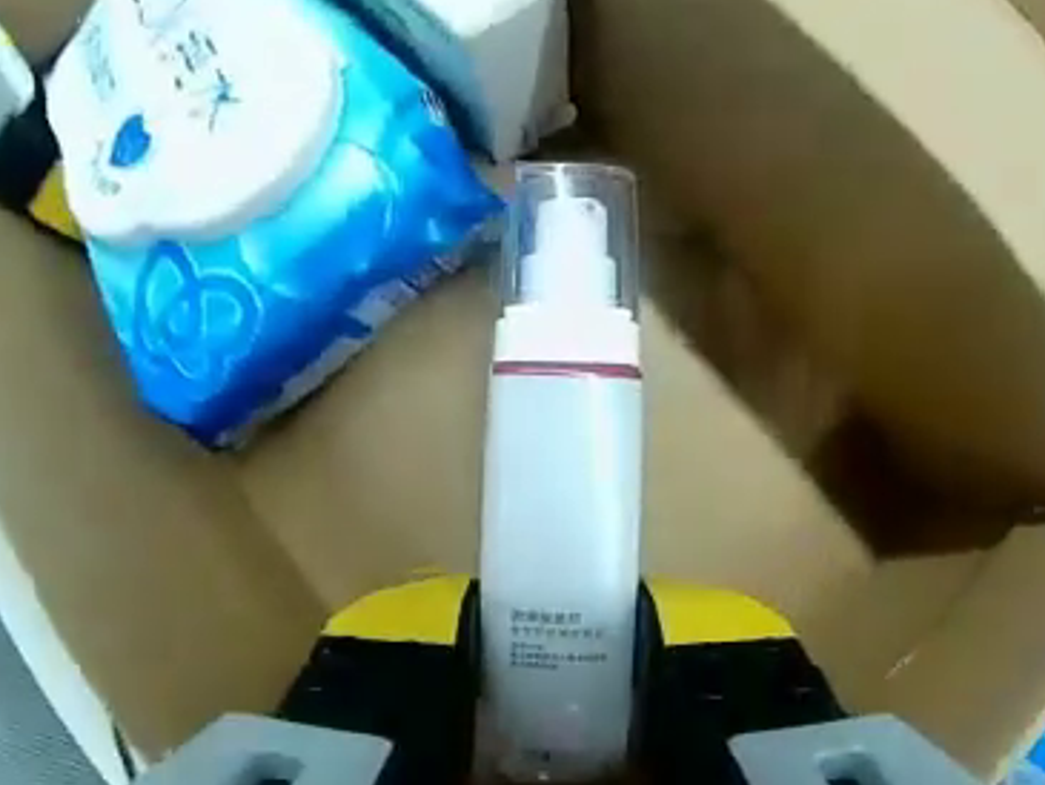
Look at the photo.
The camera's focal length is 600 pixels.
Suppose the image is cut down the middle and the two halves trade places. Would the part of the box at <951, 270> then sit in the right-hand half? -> No.
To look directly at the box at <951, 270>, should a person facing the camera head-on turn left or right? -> Left.
